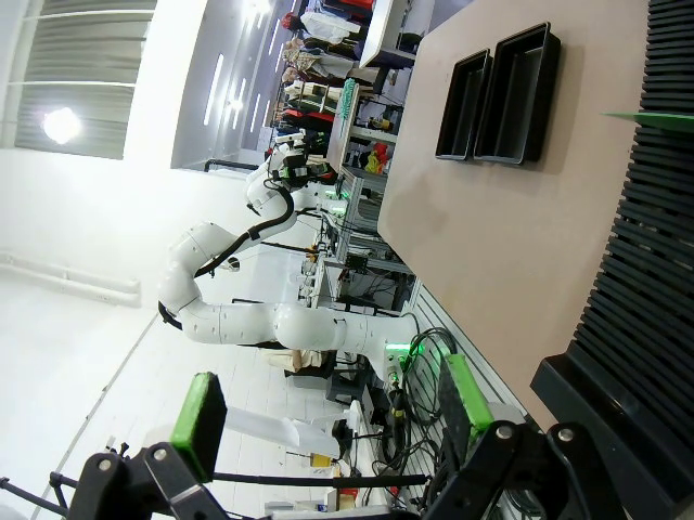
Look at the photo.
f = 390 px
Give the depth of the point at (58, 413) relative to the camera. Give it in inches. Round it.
98in

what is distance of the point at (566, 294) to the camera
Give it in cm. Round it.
35cm

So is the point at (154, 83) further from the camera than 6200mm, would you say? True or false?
false

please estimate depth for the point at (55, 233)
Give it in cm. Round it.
390cm

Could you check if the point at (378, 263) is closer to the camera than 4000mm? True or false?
true

